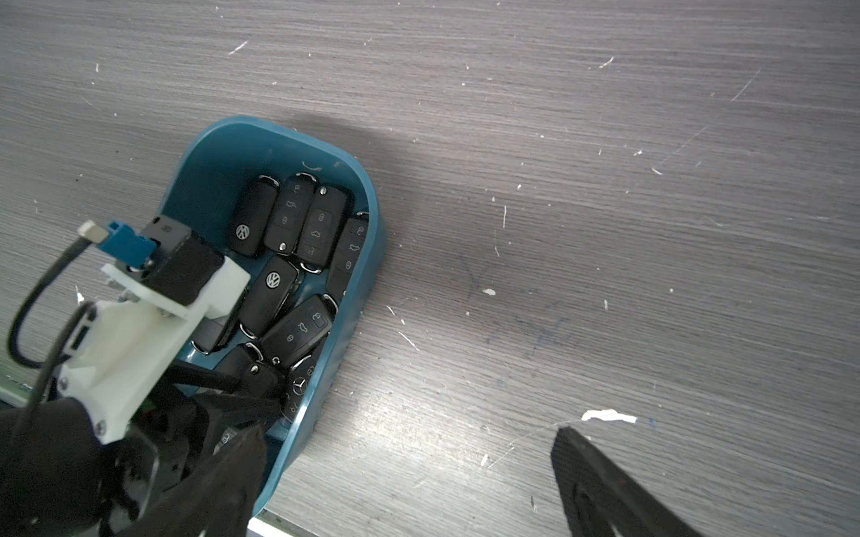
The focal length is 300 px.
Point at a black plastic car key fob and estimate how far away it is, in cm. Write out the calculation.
Position in the image: (297, 332)
Edges: (266, 359), (328, 309)
Span in pixels = sqrt((328 - 266)^2 + (359 - 309)^2) = 80 px
Real span ≈ 6.2 cm
Distance from the camera = focal length * real span / span in pixels = 300 * 6.2 / 80 = 23.2 cm
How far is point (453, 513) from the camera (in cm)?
22.0
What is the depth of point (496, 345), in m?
0.227
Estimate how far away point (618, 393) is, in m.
0.206
